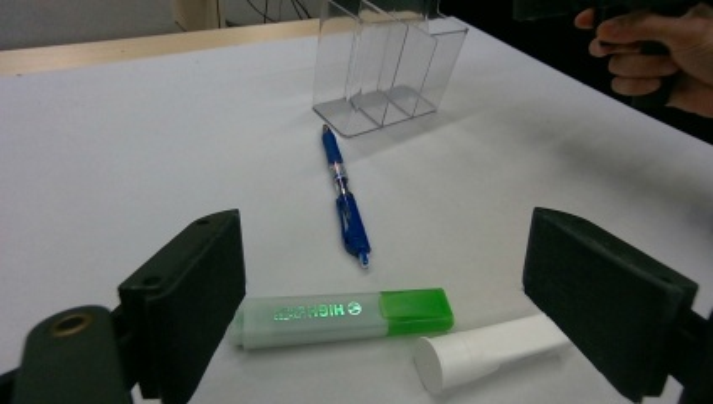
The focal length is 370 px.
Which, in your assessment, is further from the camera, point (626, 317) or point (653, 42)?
point (653, 42)

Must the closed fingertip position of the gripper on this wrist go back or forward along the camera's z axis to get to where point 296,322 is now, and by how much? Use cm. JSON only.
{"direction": "forward", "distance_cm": 7.3}

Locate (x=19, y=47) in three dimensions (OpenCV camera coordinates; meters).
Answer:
(-1.453, -0.665, 1.567)

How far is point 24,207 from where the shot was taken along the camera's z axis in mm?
222

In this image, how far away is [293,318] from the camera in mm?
187

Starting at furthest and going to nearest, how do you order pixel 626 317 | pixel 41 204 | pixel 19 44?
pixel 19 44
pixel 41 204
pixel 626 317

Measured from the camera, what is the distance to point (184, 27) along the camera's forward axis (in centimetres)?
192.9

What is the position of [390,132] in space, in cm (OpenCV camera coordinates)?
(3.3, -6.7, 34.8)

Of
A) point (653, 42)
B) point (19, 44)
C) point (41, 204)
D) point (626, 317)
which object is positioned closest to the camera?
point (626, 317)

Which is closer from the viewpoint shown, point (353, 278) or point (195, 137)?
point (353, 278)

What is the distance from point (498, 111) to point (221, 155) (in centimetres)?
30.4

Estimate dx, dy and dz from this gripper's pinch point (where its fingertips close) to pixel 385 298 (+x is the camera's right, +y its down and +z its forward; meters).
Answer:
(0.007, 0.047, 0.091)

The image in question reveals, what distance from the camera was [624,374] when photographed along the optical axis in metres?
0.072

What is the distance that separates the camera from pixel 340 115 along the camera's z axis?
322 millimetres

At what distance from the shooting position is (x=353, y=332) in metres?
0.192

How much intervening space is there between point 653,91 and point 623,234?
0.407 ft

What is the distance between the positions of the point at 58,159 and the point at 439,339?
0.280 m

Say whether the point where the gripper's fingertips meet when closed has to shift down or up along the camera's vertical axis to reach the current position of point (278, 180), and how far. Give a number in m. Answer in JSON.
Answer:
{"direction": "up", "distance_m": 0.024}

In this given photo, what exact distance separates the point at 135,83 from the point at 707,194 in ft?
1.860

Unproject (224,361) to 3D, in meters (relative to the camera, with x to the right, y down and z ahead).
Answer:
(-0.065, 0.079, 0.180)

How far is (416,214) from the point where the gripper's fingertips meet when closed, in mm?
166

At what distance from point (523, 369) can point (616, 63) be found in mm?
262

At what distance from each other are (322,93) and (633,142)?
36.3 cm

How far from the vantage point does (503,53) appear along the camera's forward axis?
0.555 metres

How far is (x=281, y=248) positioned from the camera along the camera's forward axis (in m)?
0.234

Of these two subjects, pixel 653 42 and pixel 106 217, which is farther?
pixel 653 42

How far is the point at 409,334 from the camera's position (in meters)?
0.206
